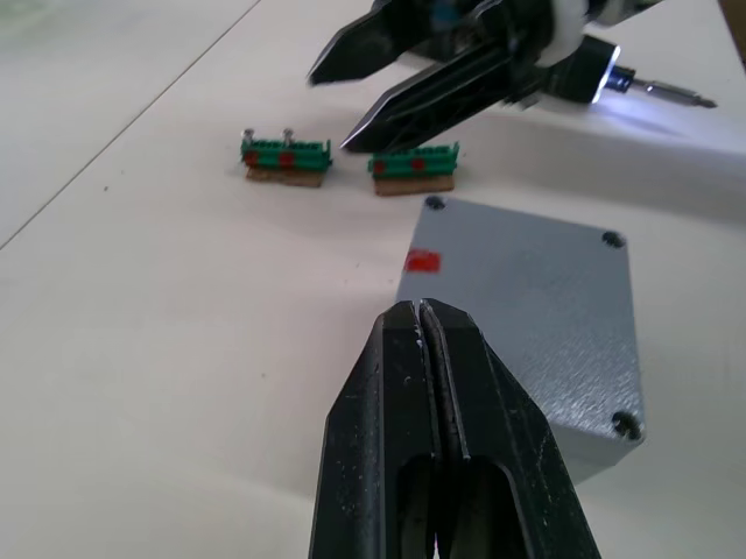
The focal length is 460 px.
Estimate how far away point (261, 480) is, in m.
0.153
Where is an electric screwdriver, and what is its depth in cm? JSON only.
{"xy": [606, 79], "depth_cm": 29.0}
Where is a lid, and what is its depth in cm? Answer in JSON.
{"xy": [519, 305], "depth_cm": 14.0}
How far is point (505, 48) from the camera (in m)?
0.175
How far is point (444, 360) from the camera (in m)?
0.070
